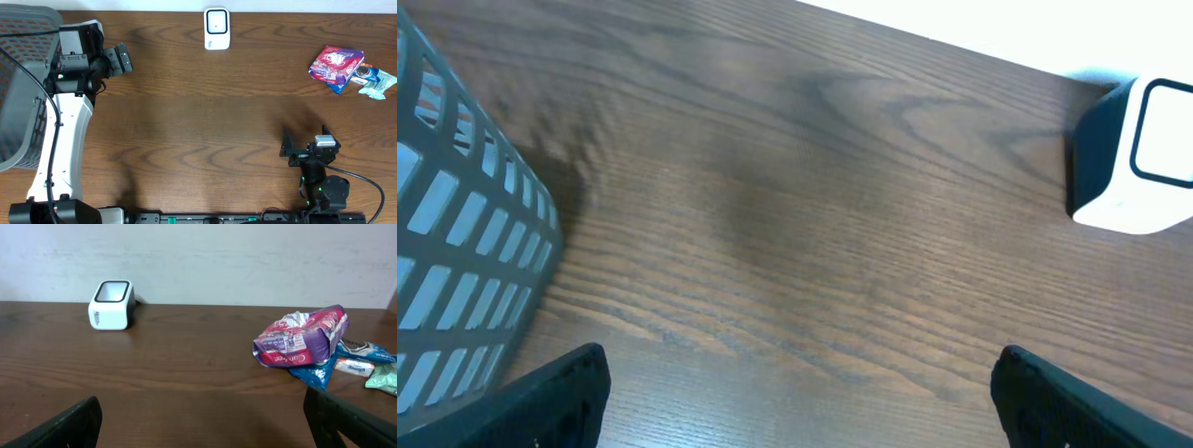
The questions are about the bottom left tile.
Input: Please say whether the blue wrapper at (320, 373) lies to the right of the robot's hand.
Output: Yes.
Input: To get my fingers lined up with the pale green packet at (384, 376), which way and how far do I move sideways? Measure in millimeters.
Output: Right 294 mm.
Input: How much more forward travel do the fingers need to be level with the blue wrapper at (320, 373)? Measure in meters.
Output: 0.198 m.
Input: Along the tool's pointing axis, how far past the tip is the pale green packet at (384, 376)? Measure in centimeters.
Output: 18.8 cm.
